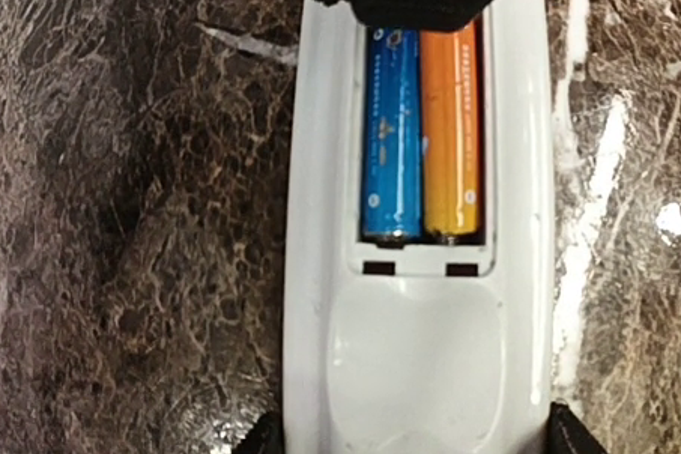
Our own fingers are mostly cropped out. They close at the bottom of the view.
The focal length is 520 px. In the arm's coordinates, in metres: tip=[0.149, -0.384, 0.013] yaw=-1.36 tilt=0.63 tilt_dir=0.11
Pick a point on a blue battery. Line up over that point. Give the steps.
Blue battery: at (394, 145)
Going straight down, the gripper lands at: (415, 434)
Offset right in the picture ≈ -0.005 m
Offset up in the picture ≈ 0.055 m
Picture right, in the arm's axes = (cos(yaw), sin(yaw)) = (cos(-1.36), sin(-1.36)) = (0.209, -0.978)
Picture up, in the arm's axes = (-sin(yaw), cos(yaw)) = (0.978, 0.209)
Move = offset right × picture right + offset up × picture up = -0.005 × (0.209, -0.978) + 0.055 × (0.978, 0.209) = (0.053, 0.016) m
Target = tip + move = (0.149, -0.384) + (0.053, 0.016) = (0.202, -0.368) m
Length of the move = √(0.053² + 0.016²) = 0.055 m
Lined up before moving (within 0.02 m)? 0.055 ≥ 0.02, so no
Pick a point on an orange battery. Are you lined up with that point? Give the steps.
Orange battery: at (448, 54)
Going straight down, the gripper lands at: (415, 434)
Offset right in the picture ≈ 0.006 m
Offset up in the picture ≈ 0.071 m
Picture right, in the arm's axes = (cos(yaw), sin(yaw)) = (cos(-1.36), sin(-1.36)) = (0.209, -0.978)
Picture up, in the arm's axes = (-sin(yaw), cos(yaw)) = (0.978, 0.209)
Move = offset right × picture right + offset up × picture up = 0.006 × (0.209, -0.978) + 0.071 × (0.978, 0.209) = (0.071, 0.009) m
Target = tip + move = (0.149, -0.384) + (0.071, 0.009) = (0.220, -0.375) m
Length of the move = √(0.071² + 0.009²) = 0.072 m
Lined up (within 0.02 m)? 0.072 ≥ 0.02, so no
